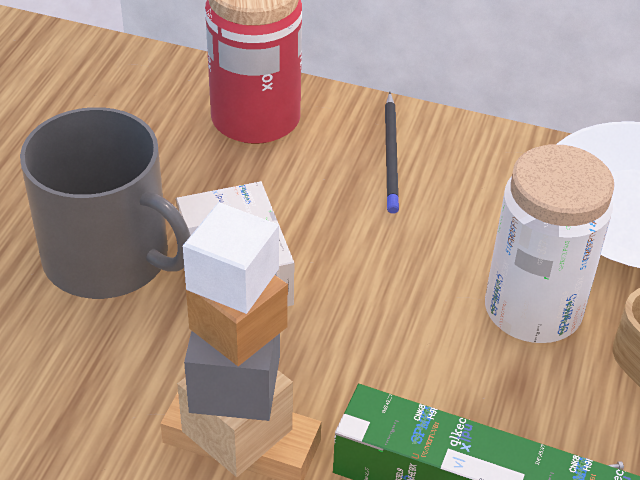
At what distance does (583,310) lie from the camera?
80.9 cm

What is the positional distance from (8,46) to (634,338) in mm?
586

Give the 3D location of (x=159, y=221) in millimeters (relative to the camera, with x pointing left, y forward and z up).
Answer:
(111, 827, 13)

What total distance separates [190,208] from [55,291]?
0.365 feet

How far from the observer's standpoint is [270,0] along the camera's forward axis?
86.7 centimetres

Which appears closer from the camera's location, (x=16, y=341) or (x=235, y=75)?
(x=16, y=341)

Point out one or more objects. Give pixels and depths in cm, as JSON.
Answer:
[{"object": "mug", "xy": [104, 225], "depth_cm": 78.5}, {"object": "block", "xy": [231, 257], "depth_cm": 60.4}]

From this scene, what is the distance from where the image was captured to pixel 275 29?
0.874 metres

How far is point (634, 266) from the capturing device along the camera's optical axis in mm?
837

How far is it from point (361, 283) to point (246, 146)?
16.9cm

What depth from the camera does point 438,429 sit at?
711 millimetres

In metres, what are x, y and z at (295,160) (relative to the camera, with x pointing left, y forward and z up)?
(0.019, 0.940, 0.062)

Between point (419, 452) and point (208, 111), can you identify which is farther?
point (208, 111)

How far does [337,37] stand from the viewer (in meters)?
1.365

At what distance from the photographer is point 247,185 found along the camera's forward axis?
2.802ft

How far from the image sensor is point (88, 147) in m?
0.849

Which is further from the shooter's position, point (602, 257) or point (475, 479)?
point (602, 257)

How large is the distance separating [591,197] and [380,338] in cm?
17.7
